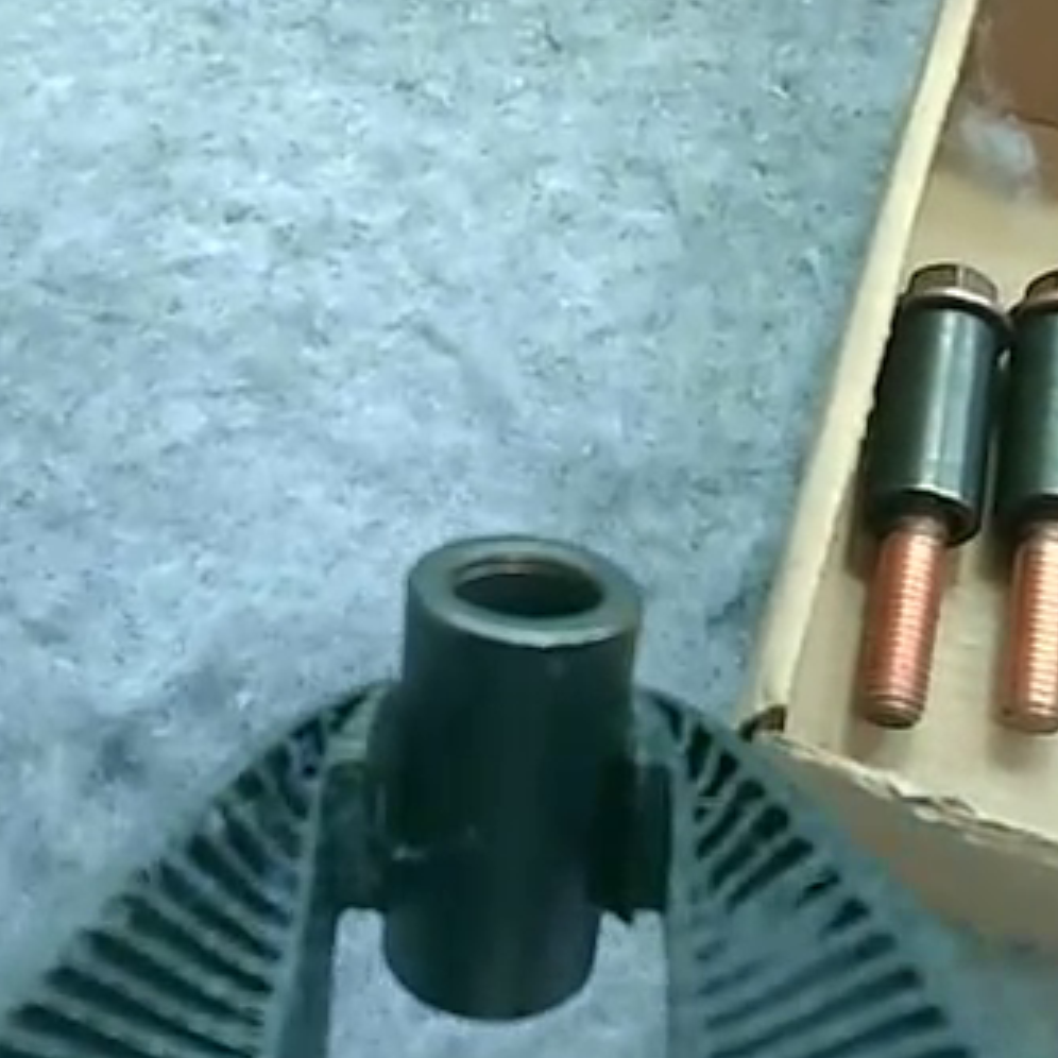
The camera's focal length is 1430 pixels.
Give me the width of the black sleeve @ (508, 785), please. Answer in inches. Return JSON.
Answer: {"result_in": 0.9}
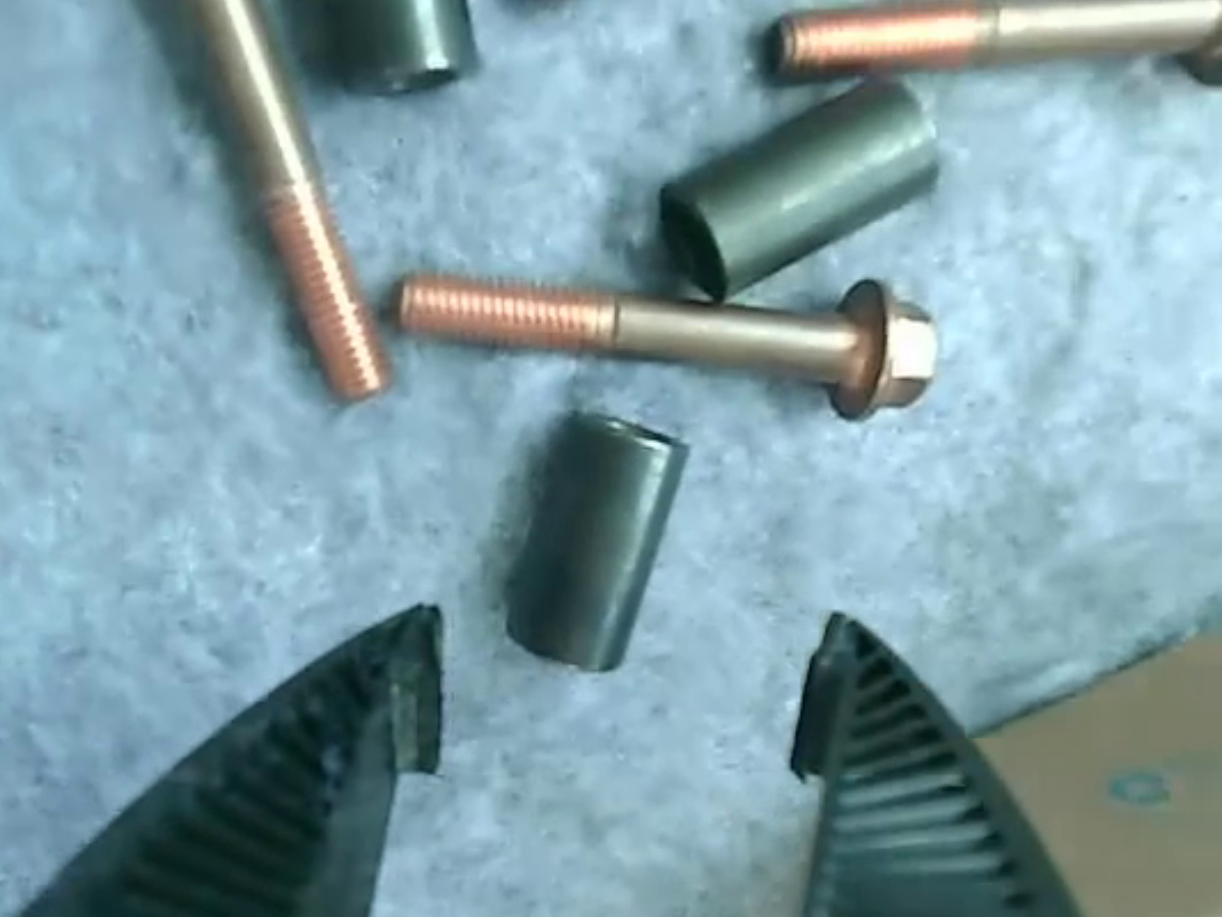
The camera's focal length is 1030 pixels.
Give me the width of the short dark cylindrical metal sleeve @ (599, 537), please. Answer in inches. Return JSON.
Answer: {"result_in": 0.7}
